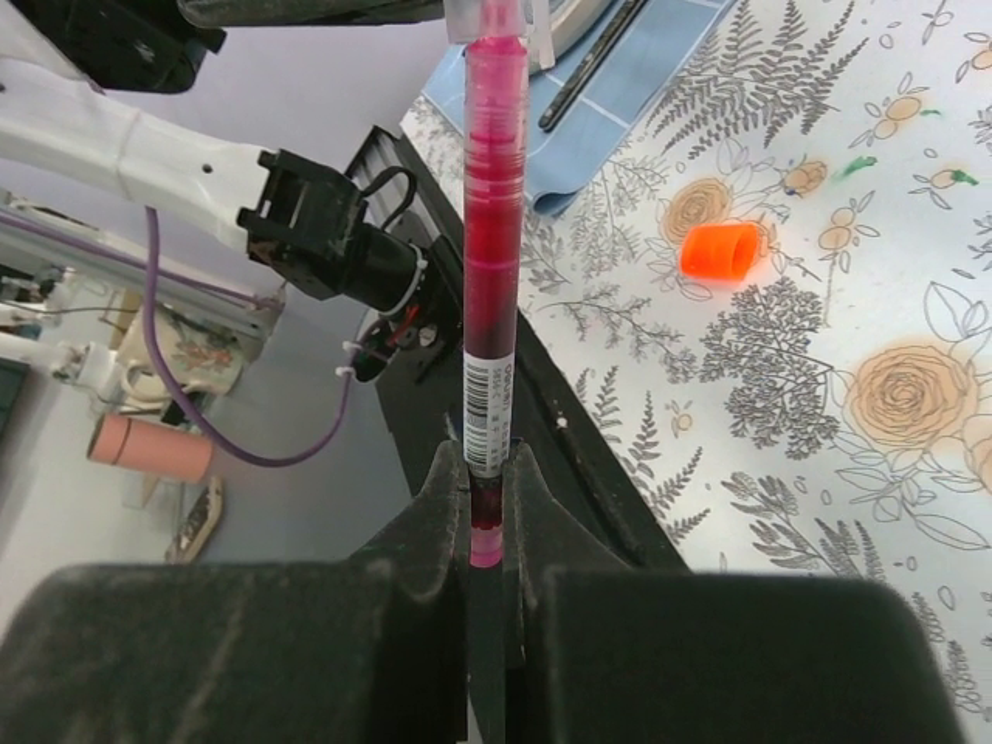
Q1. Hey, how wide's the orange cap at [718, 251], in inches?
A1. approx. 1.3 inches

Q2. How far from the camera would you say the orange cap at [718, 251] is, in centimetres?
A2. approx. 28.5 centimetres

